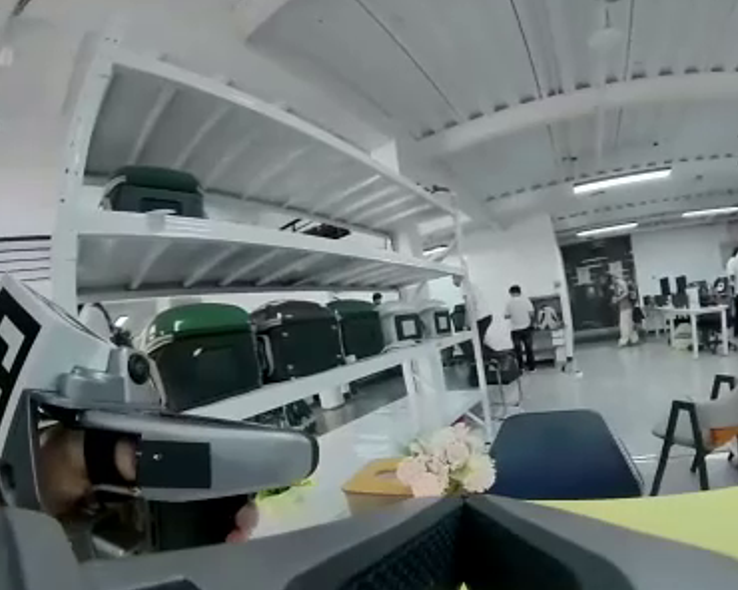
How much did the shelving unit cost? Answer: I can't tell the shelving unit's price from a photo.
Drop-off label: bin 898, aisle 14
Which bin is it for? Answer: Bin 898
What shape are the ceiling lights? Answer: They are long, thin rectangles.
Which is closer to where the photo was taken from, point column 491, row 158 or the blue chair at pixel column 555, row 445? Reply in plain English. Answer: Depth-wise, of point column 491, row 158 and the blue chair at pixel column 555, row 445, the nearer is the blue chair at pixel column 555, row 445.
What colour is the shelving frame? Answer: The shelving frame is white.
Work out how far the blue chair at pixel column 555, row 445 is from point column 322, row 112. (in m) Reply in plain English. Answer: Measured point to point, the blue chair at pixel column 555, row 445 and point column 322, row 112 are 2.44 meters apart.
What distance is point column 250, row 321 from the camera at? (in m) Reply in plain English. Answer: The scene depth at point column 250, row 321 is 0.86 meters.
